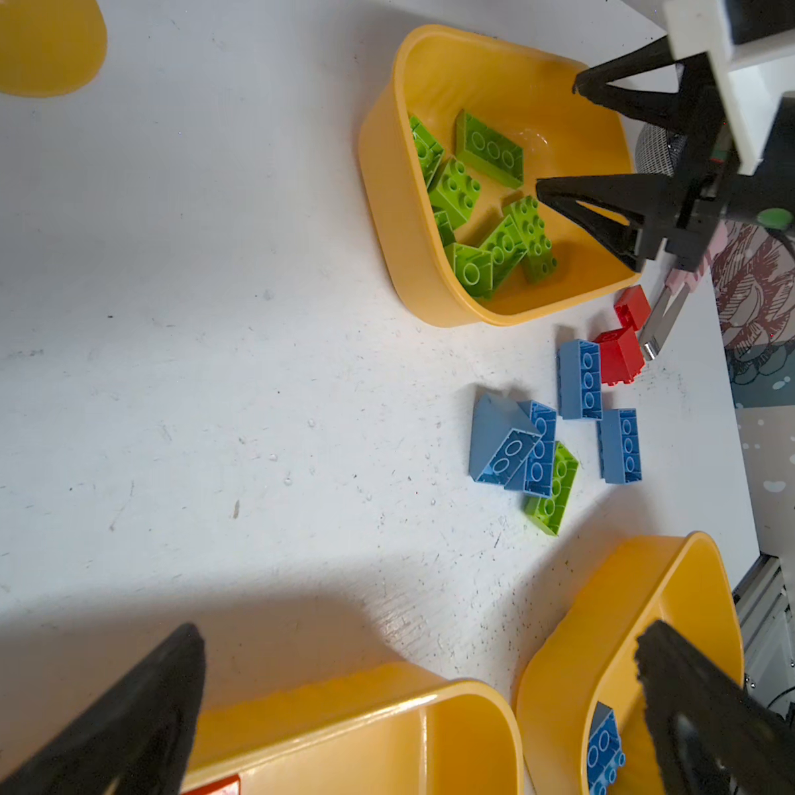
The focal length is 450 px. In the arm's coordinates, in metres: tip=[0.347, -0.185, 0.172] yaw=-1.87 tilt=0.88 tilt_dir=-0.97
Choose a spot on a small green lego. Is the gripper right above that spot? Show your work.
Small green lego: pixel (456, 191)
Spot straight below the gripper: (220, 550)
Gap right in the picture ≈ 0.124 m
Gap up in the picture ≈ 0.209 m
Picture right, in the arm's axes = (cos(yaw), sin(yaw)) = (cos(-1.87), sin(-1.87)) = (-0.295, -0.956)
Picture up, in the arm's axes = (-sin(yaw), cos(yaw)) = (0.956, -0.295)
Move = gap right × picture right + gap up × picture up = 0.124 × (-0.295, -0.956) + 0.209 × (0.956, -0.295) = (0.163, -0.180) m
New position = tip + move = (0.347, -0.185) + (0.163, -0.180) = (0.510, -0.365) m
Distance to move = √(0.163² + (-0.180)²) = 0.243 m
Lined up (within 0.02 m)? 0.243 ≥ 0.02, so no
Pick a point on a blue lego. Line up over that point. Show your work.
Blue lego: pixel (580, 354)
Spot straight below the gripper: (220, 550)
Gap right in the picture ≈ 0.280 m
Gap up in the picture ≈ 0.130 m
Picture right, in the arm's axes = (cos(yaw), sin(yaw)) = (cos(-1.87), sin(-1.87)) = (-0.295, -0.956)
Picture up, in the arm's axes = (-sin(yaw), cos(yaw)) = (0.956, -0.295)
Move = gap right × picture right + gap up × picture up = 0.280 × (-0.295, -0.956) + 0.130 × (0.956, -0.295) = (0.042, -0.306) m
New position = tip + move = (0.347, -0.185) + (0.042, -0.306) = (0.389, -0.491) m
Distance to move = √(0.042² + (-0.306)²) = 0.309 m
Lined up before the move (within 0.02 m)? 0.309 ≥ 0.02, so no
